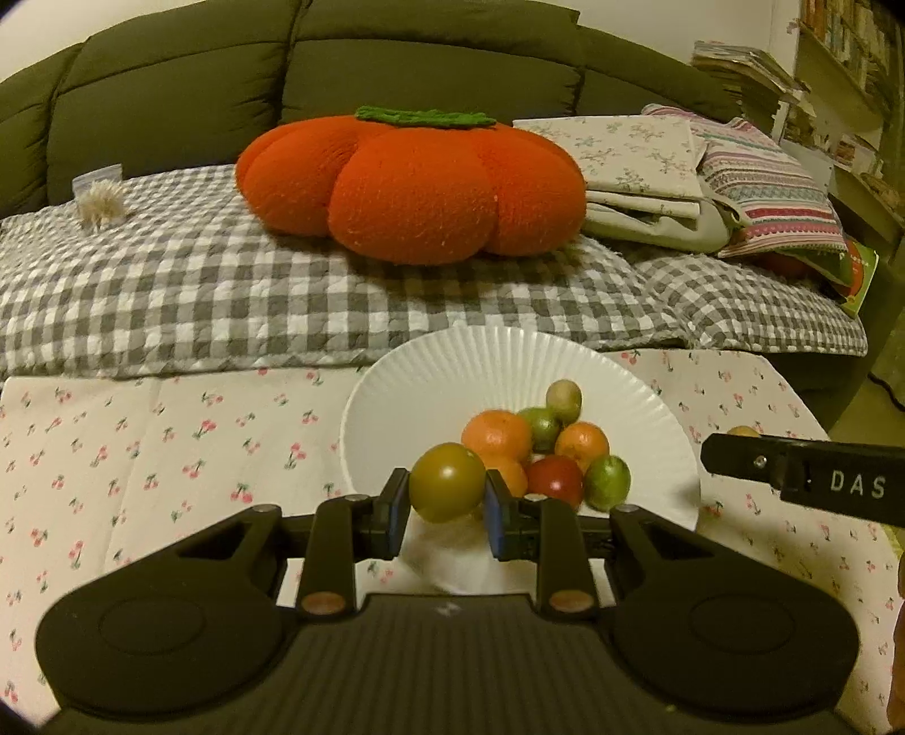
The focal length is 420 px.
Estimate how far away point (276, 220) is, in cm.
30.9
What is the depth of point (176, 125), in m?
0.561
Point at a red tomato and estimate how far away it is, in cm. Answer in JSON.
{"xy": [556, 479], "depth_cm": 21.8}
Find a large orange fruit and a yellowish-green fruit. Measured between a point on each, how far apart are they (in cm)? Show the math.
Large orange fruit: pixel (496, 436), depth ≈ 23.2 cm
Yellowish-green fruit: pixel (564, 400), depth ≈ 26.7 cm
Gap across the image ≈ 5.2 cm
Depth gap = 26.7 - 23.2 = 3.5 cm
Distance = √(gap across the image² + depth gap²) = √(5.2² + 3.5²) = 6.3 cm
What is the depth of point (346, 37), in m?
0.596
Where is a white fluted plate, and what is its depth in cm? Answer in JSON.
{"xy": [453, 362], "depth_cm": 28.9}
